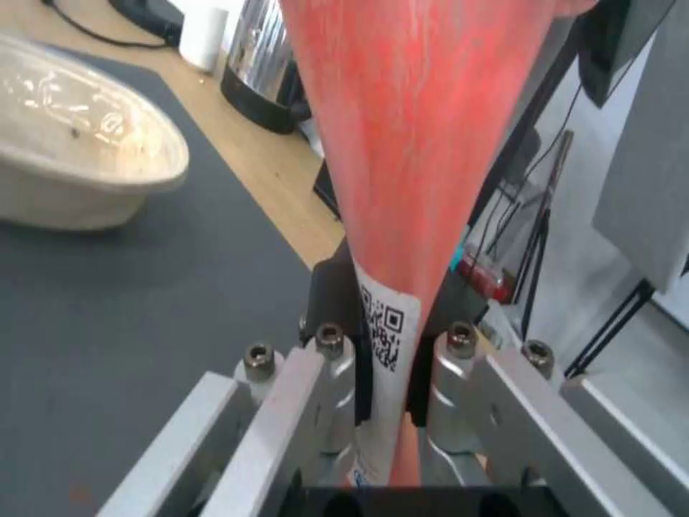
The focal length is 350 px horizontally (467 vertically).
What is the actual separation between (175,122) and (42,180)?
28.0 cm

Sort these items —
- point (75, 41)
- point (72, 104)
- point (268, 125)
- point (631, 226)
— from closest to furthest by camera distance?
point (72, 104)
point (75, 41)
point (268, 125)
point (631, 226)

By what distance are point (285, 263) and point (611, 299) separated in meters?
2.618

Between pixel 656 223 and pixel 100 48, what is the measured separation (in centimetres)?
163.4

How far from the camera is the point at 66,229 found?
0.281 m

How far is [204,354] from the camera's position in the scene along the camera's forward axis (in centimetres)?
28.5

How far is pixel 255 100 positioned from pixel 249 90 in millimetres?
16

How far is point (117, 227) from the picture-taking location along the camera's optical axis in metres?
0.319

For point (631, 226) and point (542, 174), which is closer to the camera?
point (631, 226)

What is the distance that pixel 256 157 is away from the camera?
56.3cm

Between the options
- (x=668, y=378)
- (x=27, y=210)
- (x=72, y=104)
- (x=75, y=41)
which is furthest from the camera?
(x=668, y=378)

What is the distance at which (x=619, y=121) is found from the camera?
215.0 cm

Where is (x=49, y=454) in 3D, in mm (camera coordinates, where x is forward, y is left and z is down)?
(193, 166, 83)

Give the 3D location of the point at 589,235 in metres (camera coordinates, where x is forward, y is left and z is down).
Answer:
(2.327, -1.638, -0.107)

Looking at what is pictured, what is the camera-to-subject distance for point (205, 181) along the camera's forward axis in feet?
1.442

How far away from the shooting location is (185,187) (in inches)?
16.12

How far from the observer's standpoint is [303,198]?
557 mm

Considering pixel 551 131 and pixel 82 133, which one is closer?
pixel 82 133

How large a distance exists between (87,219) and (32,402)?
0.383 ft

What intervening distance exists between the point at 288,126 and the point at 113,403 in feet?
1.732

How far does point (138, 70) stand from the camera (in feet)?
1.753

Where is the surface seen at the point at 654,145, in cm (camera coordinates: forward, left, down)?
(126.4, -112.5, -30.6)
